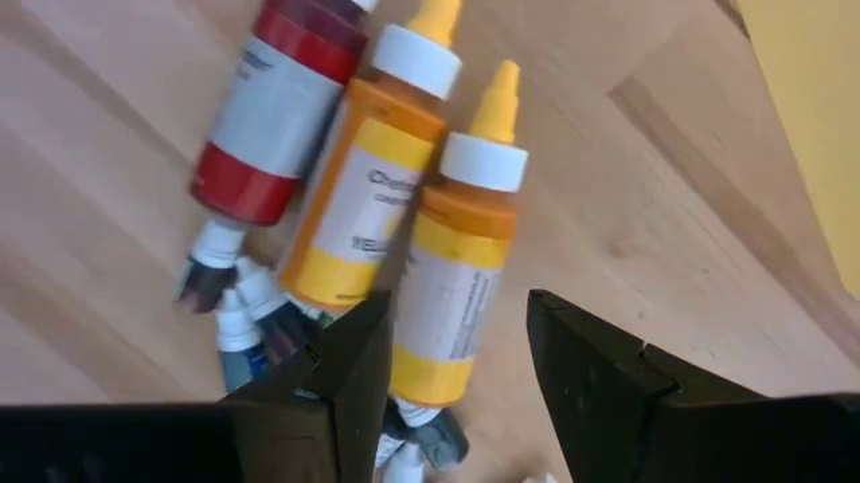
Please work out how wide the yellow-orange bottle located at (466, 212) is. In millimeters, please. Leave out the unit. -> 31
The yellow-orange bottle located at (466, 212) length (millimeters)? Leave out the unit. -> 121
